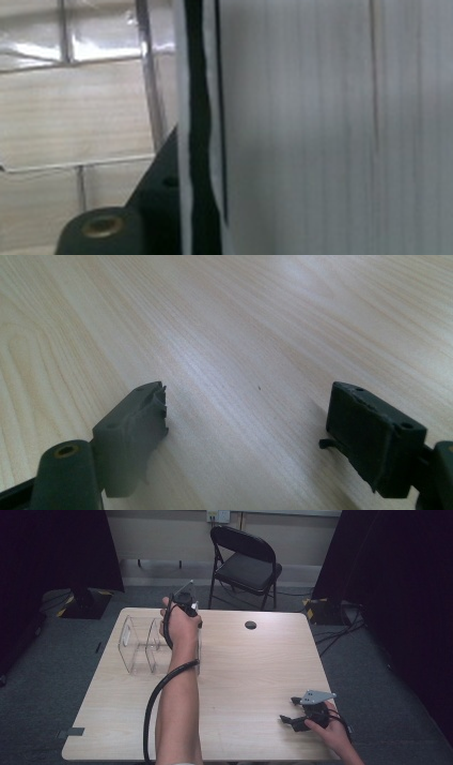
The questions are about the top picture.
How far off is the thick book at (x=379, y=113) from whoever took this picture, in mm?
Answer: About 61 millimeters from the camera.
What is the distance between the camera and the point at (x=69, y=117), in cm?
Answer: About 27.2 centimeters.
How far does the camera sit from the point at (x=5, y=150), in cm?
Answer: Depth: 27.7 centimeters.
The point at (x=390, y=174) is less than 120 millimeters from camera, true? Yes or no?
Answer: Yes
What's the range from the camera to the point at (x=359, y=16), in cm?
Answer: About 6.0 centimeters.
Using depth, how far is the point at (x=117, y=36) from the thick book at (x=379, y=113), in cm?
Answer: I'd say 22.4 centimeters.
